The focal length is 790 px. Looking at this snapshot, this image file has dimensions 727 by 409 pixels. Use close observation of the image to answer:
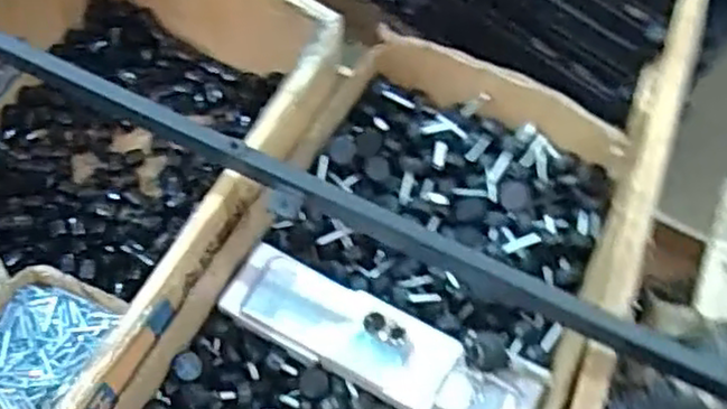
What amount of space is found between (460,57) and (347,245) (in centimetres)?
23.0

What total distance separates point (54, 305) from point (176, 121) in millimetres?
229

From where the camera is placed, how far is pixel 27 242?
814 mm

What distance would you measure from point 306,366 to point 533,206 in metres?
0.307

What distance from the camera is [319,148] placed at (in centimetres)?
85.1

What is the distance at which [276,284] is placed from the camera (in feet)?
2.614

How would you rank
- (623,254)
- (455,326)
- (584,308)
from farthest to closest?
1. (455,326)
2. (623,254)
3. (584,308)

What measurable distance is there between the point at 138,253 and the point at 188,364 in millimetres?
162

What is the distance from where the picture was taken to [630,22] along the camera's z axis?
1464 millimetres

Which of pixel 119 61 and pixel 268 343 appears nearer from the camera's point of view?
pixel 268 343

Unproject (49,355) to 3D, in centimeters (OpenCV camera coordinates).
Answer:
(-30.5, 14.6, 72.9)

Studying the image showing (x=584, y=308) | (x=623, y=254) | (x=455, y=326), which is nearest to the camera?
(x=584, y=308)

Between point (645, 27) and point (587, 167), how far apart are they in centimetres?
66.0

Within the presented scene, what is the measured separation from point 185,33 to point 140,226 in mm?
253

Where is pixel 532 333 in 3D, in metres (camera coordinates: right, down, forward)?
(0.161, 0.126, 0.799)

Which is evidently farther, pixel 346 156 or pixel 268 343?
pixel 346 156

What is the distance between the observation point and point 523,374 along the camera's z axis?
74.3 cm

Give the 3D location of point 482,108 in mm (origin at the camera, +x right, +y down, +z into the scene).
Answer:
(124, -102, 907)

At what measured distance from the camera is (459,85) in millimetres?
903

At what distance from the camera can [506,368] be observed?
73.7 cm

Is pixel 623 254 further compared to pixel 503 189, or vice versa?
pixel 503 189

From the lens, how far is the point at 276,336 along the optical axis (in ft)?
2.537

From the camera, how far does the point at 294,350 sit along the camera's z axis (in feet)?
2.528
